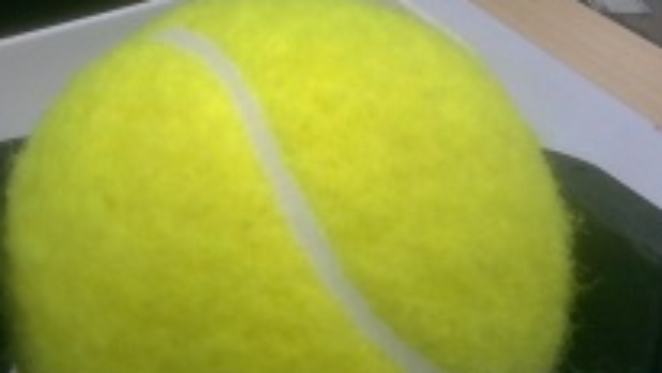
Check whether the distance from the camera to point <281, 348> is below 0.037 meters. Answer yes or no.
No
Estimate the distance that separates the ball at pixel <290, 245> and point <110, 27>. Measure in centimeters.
About 21.2 centimeters
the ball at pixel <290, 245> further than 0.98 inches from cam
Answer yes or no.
Yes
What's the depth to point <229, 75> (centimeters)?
About 5.9 centimeters
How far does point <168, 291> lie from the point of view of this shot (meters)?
About 0.053 meters
